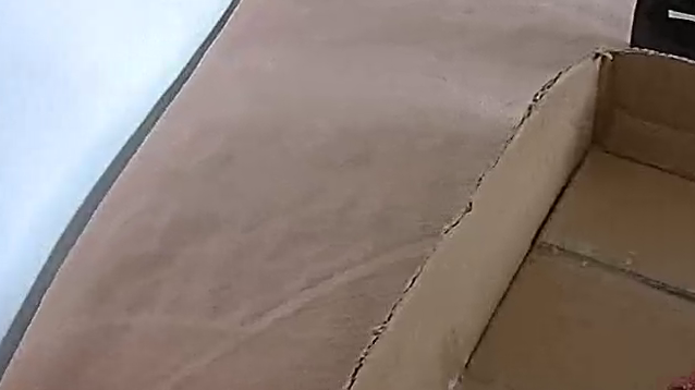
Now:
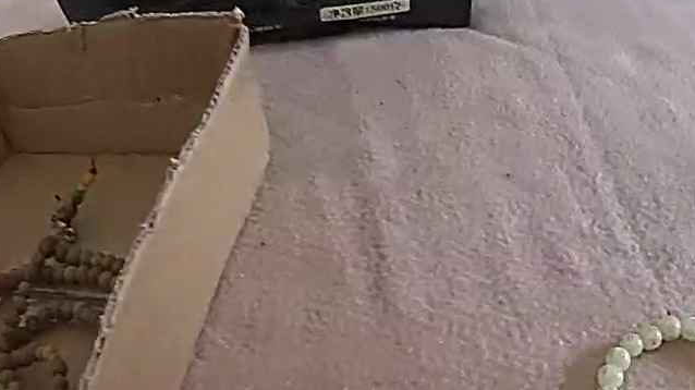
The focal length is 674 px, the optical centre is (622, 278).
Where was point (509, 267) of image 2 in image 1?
out of view
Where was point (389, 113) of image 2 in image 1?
out of view
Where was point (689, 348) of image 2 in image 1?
out of view
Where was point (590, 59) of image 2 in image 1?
out of view
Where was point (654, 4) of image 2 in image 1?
out of view
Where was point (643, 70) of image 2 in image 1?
out of view
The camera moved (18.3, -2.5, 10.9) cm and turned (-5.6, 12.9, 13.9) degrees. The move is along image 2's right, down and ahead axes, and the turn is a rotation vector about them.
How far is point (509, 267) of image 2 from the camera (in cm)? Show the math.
Match in image 1: out of view, so can't triangulate
Depth ≈ 23.1 cm
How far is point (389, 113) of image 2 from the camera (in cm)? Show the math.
Match in image 1: out of view, so can't triangulate
Depth ≈ 27.5 cm
